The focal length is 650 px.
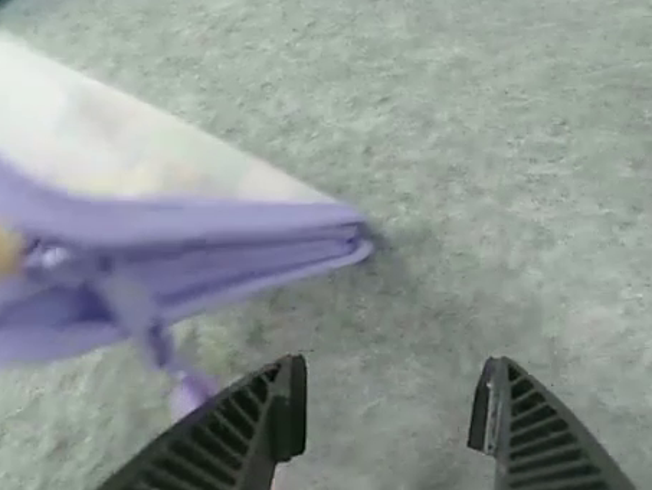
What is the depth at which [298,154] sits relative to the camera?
1.026ft

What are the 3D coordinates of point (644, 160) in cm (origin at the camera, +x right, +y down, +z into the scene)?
(12.9, -3.4, 25.8)

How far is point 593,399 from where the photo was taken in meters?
0.207

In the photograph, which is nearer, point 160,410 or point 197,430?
point 197,430

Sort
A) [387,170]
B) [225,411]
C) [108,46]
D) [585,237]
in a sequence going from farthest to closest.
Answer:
[108,46]
[387,170]
[585,237]
[225,411]

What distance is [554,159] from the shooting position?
0.270m

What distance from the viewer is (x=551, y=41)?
31.4 cm

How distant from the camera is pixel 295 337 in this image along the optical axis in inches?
9.90

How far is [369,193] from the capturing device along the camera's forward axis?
0.286 m

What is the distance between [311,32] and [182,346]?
0.200 meters

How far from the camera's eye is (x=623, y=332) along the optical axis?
21.8 centimetres

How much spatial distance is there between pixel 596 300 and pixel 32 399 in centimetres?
22.2

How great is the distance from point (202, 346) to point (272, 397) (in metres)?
0.150

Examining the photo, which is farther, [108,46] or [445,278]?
[108,46]

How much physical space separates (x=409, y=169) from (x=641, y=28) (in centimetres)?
13.3

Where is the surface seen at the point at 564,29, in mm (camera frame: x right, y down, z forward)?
(118, -106, 317)

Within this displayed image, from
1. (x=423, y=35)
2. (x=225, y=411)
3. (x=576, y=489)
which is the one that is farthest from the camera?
(x=423, y=35)

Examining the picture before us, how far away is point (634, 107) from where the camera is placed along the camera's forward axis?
0.906ft

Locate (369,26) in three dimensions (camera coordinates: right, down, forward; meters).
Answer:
(0.024, -0.121, 0.360)

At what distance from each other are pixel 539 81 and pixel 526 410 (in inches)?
8.82

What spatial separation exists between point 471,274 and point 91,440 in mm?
156

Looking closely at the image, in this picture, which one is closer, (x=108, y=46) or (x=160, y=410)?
(x=160, y=410)

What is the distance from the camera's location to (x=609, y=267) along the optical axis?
0.234 metres
